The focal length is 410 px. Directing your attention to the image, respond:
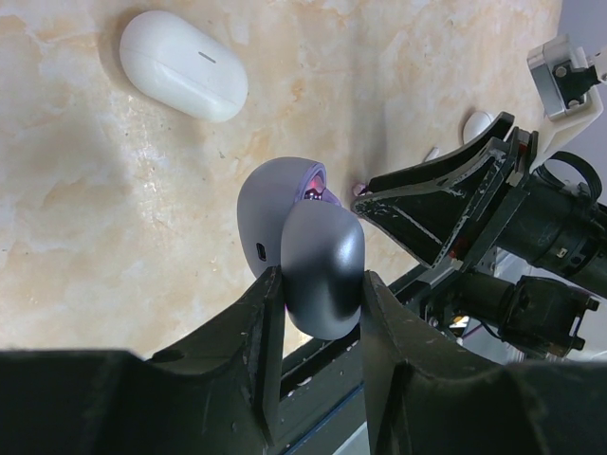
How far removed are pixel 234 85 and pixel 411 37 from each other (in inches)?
7.97

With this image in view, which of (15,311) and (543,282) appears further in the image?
(543,282)

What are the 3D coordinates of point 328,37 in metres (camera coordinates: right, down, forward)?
(0.018, -0.132, 0.283)

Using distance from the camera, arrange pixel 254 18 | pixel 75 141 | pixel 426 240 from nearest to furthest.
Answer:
1. pixel 75 141
2. pixel 254 18
3. pixel 426 240

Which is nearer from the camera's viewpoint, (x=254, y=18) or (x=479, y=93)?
(x=254, y=18)

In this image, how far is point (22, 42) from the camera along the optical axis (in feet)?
0.560

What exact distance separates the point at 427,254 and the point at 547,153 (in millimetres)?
104

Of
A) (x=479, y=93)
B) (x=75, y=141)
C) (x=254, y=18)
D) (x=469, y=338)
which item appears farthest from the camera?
(x=469, y=338)

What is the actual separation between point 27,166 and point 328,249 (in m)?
0.146

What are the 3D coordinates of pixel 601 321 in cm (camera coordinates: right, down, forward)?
(31.5, 10.0, 41.4)

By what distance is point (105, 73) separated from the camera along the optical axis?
0.194 m

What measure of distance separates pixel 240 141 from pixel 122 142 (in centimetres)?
7.1

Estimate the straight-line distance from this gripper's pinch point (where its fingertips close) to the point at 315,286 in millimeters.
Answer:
24

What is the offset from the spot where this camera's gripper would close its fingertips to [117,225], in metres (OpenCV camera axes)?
(-0.103, -0.021, 0.068)

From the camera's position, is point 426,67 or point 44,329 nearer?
point 44,329

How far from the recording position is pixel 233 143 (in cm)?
25.3

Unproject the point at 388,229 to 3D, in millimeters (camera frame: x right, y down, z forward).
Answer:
(66, 2, 315)

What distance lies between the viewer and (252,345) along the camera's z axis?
8.3cm

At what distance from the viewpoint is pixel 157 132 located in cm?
21.9

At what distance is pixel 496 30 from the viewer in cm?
45.0

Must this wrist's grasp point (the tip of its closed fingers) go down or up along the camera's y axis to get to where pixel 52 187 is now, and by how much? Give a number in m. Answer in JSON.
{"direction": "up", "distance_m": 0.038}

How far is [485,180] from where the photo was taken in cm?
24.8

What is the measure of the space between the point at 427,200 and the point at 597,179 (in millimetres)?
110

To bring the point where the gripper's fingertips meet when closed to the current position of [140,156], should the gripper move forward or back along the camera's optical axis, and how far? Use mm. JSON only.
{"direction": "forward", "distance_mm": 67}

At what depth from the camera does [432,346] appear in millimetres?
79

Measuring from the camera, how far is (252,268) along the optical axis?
164 millimetres

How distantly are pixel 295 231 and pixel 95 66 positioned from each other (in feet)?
0.448
